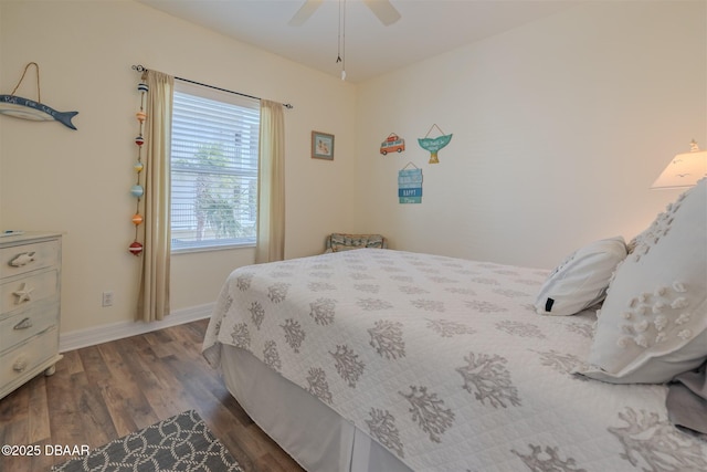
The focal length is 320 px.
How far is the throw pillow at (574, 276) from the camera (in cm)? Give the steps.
Edge pixels: (537, 312), (623, 238)
Physical span ~ 39.3 cm
Span in pixels = sqrt((623 - 537)**2 + (312 - 238)**2) = 113 px
Depth = focal length * physical span / span in pixels = 320 * 39.3 / 113 = 111.3 cm
